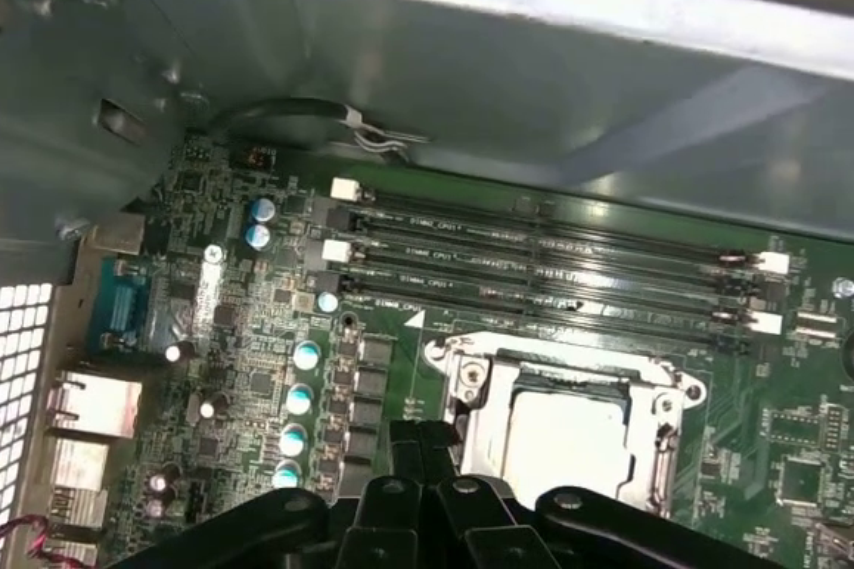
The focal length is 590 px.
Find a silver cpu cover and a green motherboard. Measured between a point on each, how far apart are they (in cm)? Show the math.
Silver cpu cover: at (547, 414), depth ≈ 19.8 cm
Green motherboard: at (331, 291), depth ≈ 18.7 cm
Gap in the image plane ≈ 8.5 cm
Depth gap = 19.8 - 18.7 = 1.1 cm
Total distance = √(gap in the image plane² + depth gap²) = √(8.5² + 1.1²) = 8.6 cm
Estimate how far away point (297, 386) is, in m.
0.200
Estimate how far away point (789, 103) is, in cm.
9.9
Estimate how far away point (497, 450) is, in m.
0.198
